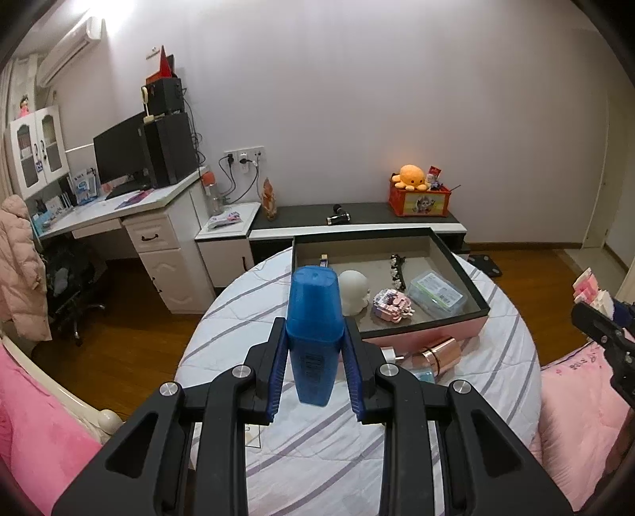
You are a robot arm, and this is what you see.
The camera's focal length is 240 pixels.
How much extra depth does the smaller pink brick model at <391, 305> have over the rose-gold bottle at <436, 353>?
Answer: about 0.088 m
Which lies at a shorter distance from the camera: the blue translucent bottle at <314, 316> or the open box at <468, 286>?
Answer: the blue translucent bottle
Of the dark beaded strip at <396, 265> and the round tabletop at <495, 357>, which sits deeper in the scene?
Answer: the dark beaded strip
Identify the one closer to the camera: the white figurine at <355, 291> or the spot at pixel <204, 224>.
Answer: the white figurine at <355, 291>
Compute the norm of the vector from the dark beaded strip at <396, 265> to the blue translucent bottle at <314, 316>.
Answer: about 0.369 m
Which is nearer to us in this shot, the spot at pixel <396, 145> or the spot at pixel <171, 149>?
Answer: the spot at pixel <171, 149>
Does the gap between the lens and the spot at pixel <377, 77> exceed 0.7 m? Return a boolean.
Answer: true
